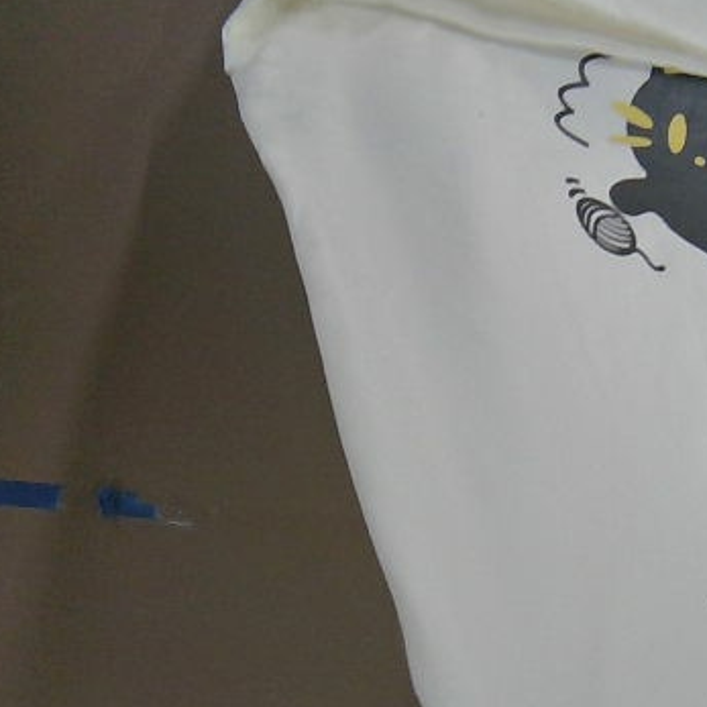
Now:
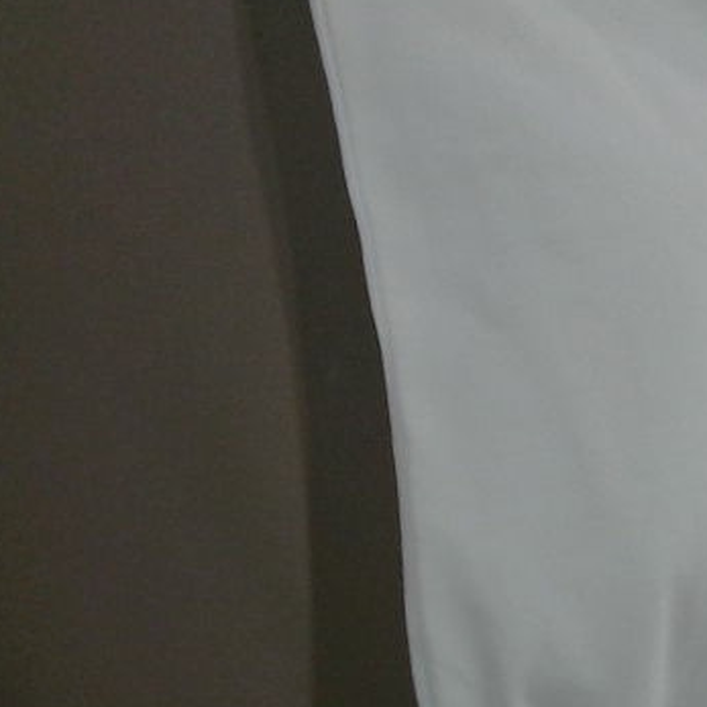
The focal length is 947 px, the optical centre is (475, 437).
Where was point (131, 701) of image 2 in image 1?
[101, 51]
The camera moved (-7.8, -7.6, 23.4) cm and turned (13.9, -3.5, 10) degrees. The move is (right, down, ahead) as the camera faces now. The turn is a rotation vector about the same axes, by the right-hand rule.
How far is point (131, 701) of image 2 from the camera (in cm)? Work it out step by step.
Same point in image 1: (101, 51)
Lens distortion: small
With the camera's turn undone = (101, 51) rotated by (-13.9, 3.5, -10) degrees = (148, 363)
Parallax in y = 363 - 701 = -338 px
Pixels from centre = 363 - 437 = -74 px
Depth = (focal length * move down - pixels from centre * move ahead) / parallax = (947 * (-7.6) - (-74) * 23.4) / (-338) = (-7197.2 - (-1731.6)) / (-338) = -5465.6 / (-338) = 16.2 cm
